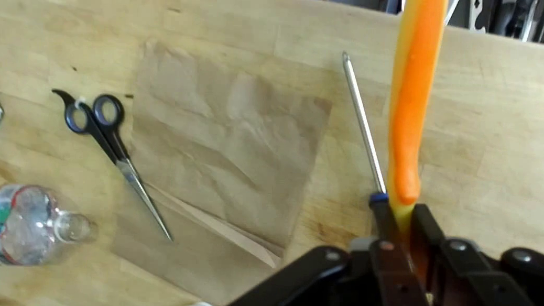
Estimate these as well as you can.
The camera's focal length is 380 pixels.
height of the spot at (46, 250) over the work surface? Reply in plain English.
Its height is 2.9 centimeters.
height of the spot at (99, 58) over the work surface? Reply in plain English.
It's 0.0 centimeters up.
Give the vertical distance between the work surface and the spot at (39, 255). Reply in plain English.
It's 3.3 centimeters up.
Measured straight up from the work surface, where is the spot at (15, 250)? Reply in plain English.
Its height is 4.7 centimeters.
